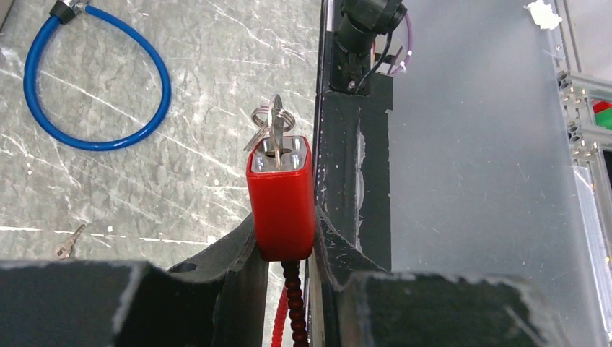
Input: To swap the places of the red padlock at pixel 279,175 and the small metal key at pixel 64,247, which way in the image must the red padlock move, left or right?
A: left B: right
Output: A
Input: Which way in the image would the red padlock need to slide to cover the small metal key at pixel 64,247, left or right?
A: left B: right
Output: A
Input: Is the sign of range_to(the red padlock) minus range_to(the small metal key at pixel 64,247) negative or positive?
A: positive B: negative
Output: B
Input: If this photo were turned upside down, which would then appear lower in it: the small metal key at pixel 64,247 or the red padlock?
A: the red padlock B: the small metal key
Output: A
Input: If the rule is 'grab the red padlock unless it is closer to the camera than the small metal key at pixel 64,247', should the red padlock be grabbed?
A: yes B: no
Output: B
